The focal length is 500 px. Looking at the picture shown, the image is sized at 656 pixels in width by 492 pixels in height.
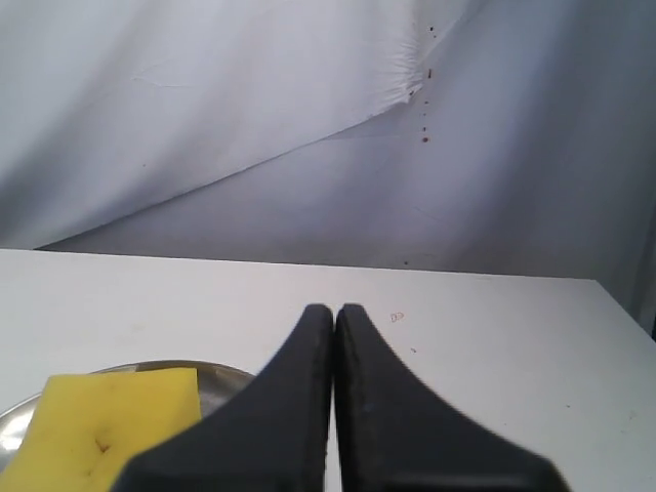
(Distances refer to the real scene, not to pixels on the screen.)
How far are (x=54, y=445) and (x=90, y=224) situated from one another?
0.694m

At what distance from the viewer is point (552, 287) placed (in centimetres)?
68.7

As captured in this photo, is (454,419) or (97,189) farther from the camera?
(97,189)

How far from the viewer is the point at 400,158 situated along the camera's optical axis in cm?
87.7

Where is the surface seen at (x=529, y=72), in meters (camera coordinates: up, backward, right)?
(0.241, -0.800, 0.318)

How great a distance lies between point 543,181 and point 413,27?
1.135 ft

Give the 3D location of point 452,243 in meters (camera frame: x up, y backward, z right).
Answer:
(-0.033, -0.940, 0.234)

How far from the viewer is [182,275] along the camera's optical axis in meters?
0.693

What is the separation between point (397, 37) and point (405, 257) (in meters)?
0.396

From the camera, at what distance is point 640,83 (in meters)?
0.794

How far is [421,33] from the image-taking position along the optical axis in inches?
31.01

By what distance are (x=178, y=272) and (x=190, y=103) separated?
301 mm

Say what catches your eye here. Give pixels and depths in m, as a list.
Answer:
- sponge (108, 425): 0.336 m

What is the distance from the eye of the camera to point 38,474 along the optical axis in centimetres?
29.7

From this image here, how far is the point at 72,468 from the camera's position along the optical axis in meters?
0.302

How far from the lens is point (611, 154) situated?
0.845 metres

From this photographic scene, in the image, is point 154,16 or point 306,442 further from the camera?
point 154,16

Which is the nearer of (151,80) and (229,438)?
(229,438)
